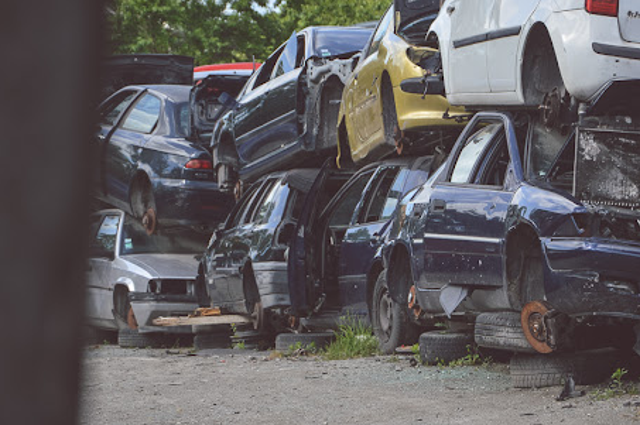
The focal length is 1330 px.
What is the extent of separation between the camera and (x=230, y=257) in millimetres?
14773

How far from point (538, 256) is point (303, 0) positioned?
34.5 metres

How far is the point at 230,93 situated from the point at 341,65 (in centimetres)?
339

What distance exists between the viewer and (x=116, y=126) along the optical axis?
1748 centimetres

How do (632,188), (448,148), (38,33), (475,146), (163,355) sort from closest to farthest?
1. (38,33)
2. (632,188)
3. (475,146)
4. (448,148)
5. (163,355)

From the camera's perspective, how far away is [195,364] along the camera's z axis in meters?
12.9

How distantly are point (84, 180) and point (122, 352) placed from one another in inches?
598

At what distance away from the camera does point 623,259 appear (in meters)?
8.05

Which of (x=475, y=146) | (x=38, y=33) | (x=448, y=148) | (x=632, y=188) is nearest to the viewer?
(x=38, y=33)

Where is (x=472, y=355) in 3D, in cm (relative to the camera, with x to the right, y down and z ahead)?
(123, 115, 1064)

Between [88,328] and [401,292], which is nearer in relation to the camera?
[88,328]

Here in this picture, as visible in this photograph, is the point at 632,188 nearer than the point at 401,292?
Yes

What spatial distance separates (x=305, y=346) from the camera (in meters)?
13.0

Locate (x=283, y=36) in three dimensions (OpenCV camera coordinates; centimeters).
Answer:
(-120, -580, 4380)

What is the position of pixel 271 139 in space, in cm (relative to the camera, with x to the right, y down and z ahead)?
(-57, -88, 1590)

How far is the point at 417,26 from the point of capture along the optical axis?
13288 mm

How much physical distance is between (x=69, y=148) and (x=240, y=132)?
51.8 ft

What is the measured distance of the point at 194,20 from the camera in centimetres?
4339

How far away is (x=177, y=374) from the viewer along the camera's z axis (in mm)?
11756

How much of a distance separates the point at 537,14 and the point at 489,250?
1733 millimetres

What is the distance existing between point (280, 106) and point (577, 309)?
7872mm

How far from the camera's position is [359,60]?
14.1 m

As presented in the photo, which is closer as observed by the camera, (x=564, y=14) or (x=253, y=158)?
(x=564, y=14)
